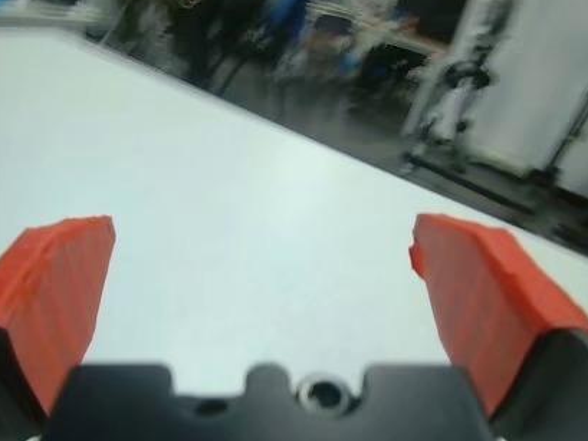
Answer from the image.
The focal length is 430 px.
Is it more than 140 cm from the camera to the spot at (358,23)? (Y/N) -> Y
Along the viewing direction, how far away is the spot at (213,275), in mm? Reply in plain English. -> The z-distance from the camera to the spot at (213,275) is 317 mm.
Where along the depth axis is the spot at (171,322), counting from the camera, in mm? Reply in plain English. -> Measured from the camera, the spot at (171,322) is 265 mm away.
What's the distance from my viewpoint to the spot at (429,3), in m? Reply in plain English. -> The spot at (429,3) lies at roughly 2.70 m from the camera.
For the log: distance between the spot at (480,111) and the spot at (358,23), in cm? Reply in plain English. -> From the spot at (480,111) to the spot at (358,23) it is 94 cm.
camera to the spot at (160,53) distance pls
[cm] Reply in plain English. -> From the lens, the spot at (160,53) is about 244 cm away.
